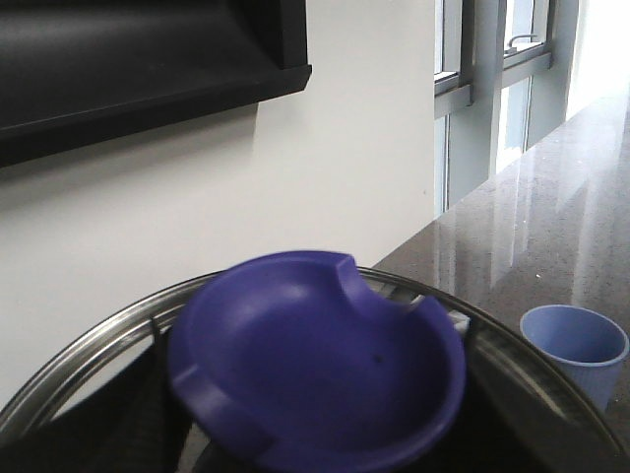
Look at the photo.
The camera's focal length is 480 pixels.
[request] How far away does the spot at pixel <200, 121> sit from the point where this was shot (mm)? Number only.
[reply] 443
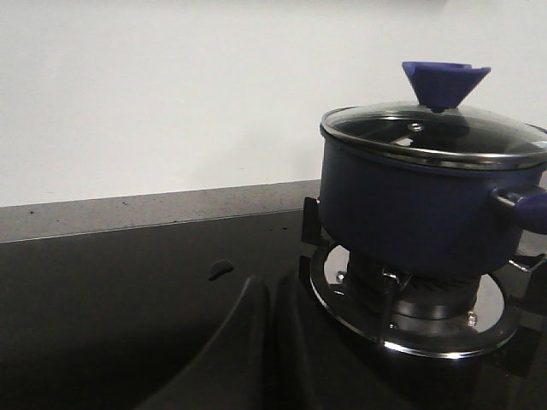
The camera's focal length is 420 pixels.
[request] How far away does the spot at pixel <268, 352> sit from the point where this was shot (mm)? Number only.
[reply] 102
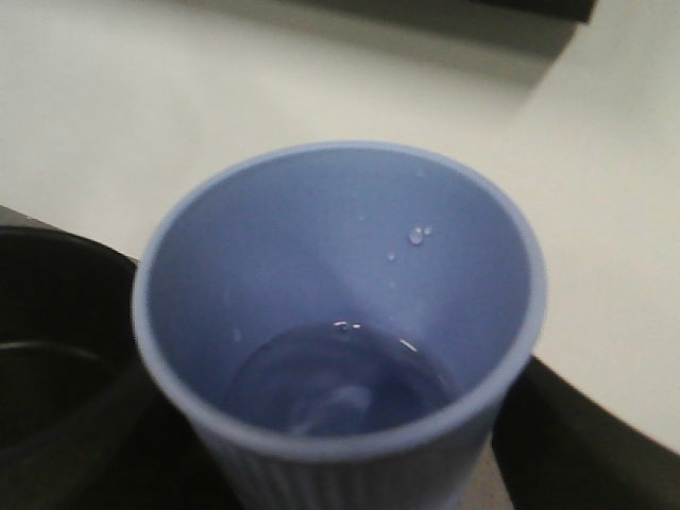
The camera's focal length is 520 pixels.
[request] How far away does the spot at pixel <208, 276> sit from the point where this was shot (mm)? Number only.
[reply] 127
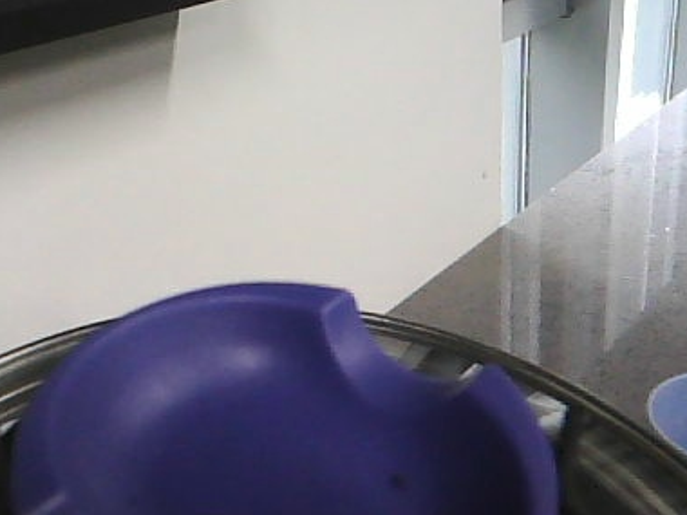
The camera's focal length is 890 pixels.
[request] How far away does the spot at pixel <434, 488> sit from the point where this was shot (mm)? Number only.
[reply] 107
